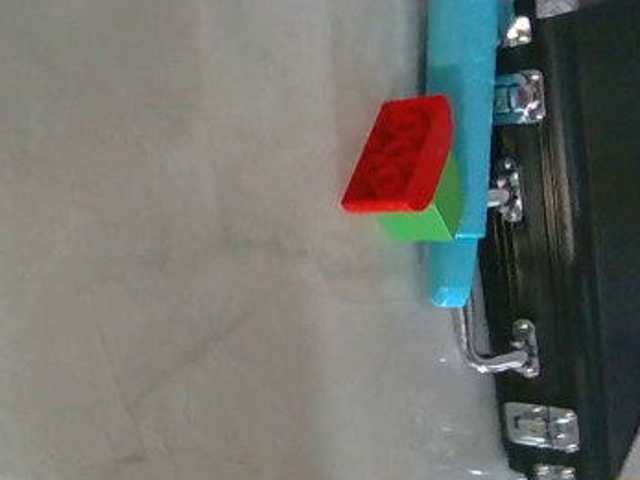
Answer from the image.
Q1. What's the camera depth reading for pixel (47, 72) in inches?
A1. 7.8

Q2. how far away is the black case at (587, 211) from the camera in this shot
In inches, please.
A2. 15.9

Q3. Is pixel (379, 294) less than 9 inches out from the lens?
A3. No.

Q4. Estimate the camera's range to pixel (458, 71). In inches, please.
A4. 14.3

Q5. how far between pixel (47, 72) and the black case at (587, 211)
In inches, please.
A5. 12.0

Q6. camera to pixel (334, 189) distance pls
In inches, please.
A6. 12.5

